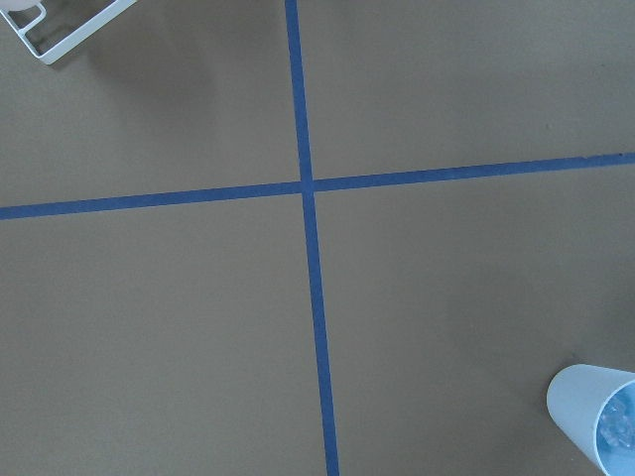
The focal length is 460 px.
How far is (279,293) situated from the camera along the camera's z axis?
0.379 meters

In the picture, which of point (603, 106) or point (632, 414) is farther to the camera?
point (603, 106)

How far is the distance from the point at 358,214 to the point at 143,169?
0.181 metres

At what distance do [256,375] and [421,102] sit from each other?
0.263 meters

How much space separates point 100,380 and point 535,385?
0.356 metres

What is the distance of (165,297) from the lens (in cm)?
37.8

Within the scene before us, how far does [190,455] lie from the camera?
1.229 feet

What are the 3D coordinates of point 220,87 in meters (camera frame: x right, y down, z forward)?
(-0.081, -0.127, 0.383)

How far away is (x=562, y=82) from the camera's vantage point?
387 millimetres

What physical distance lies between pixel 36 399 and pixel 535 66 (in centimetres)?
49.6

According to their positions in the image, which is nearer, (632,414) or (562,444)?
(632,414)

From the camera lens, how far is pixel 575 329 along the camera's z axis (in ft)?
1.252

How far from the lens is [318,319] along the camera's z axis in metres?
0.379

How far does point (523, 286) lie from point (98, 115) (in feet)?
1.241

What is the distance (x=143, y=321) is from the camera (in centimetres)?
37.7

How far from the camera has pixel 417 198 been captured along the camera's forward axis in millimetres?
382

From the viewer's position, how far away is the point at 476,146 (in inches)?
15.13

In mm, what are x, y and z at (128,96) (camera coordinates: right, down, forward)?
(-157, -119, 382)

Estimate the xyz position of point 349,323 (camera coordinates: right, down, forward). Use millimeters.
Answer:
(26, 68, 379)

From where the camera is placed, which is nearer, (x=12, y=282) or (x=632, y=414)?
(x=632, y=414)

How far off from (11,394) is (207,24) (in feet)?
1.130
